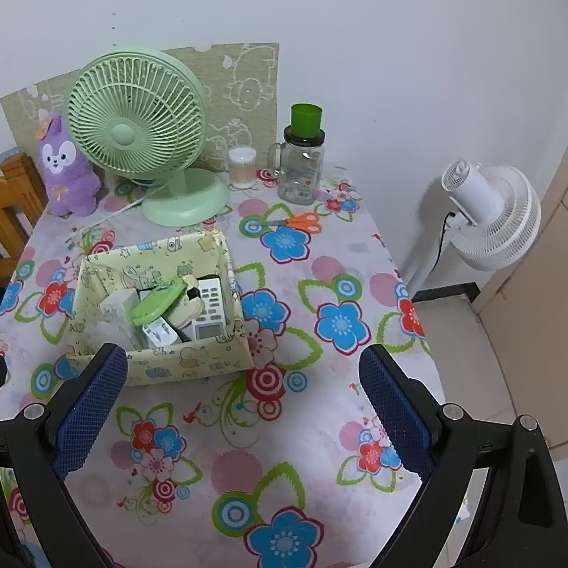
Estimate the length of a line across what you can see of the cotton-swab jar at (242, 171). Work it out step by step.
Actual size ~ 8.5 cm
Opposite edges: (242, 146), (242, 188)
Apparent size = 188 - 146 = 42 px
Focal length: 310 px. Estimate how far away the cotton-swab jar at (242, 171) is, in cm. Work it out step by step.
Distance from the camera = focal length * actual size / apparent size = 310 * 8.5 / 42 = 62.7 cm
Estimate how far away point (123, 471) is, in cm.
27.8
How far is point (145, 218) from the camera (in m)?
0.562
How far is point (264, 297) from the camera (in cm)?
43.7
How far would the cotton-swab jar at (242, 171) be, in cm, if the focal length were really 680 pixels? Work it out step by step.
Distance from the camera = focal length * actual size / apparent size = 680 * 8.5 / 42 = 137.6 cm
